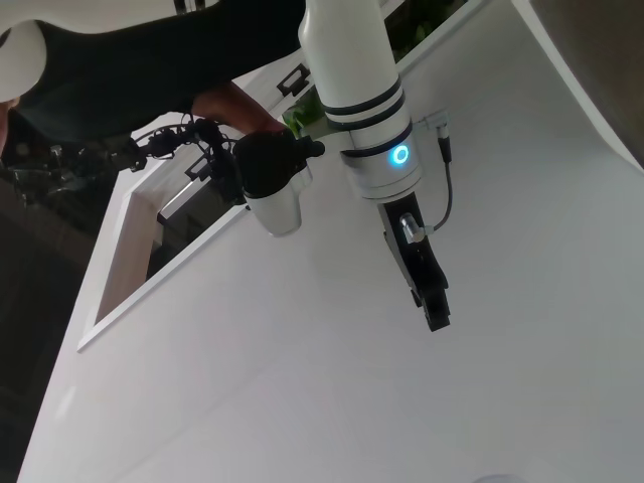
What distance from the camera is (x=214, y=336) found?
46.06 inches

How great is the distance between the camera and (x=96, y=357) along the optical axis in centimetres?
148.0

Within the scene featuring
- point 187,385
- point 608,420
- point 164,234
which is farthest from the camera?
point 164,234

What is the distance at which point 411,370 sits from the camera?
2.560 feet

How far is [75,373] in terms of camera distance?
1.50 metres

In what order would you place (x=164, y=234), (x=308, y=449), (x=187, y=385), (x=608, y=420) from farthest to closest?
(x=164, y=234) > (x=187, y=385) > (x=308, y=449) > (x=608, y=420)

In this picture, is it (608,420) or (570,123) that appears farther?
(570,123)

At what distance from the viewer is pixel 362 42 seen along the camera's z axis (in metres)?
0.46

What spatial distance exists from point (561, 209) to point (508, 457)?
12.99 inches

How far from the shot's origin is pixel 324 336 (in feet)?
3.10

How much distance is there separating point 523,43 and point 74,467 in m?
1.16

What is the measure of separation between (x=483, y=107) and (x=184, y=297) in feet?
2.45

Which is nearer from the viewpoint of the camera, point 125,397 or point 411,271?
point 411,271

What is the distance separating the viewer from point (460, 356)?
742 mm

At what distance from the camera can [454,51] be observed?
125.6cm

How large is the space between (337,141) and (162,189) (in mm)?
1761

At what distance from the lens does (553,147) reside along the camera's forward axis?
869 mm

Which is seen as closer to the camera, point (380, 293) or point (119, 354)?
point (380, 293)

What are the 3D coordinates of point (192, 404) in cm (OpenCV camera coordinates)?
(-21.4, 28.0, 107.6)

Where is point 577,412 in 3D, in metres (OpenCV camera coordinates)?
(0.254, 0.164, 0.602)

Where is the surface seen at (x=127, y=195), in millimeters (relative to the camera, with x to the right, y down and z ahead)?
(-646, -167, 2116)

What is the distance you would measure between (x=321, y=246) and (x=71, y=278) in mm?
2510

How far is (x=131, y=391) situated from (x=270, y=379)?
16.77 inches
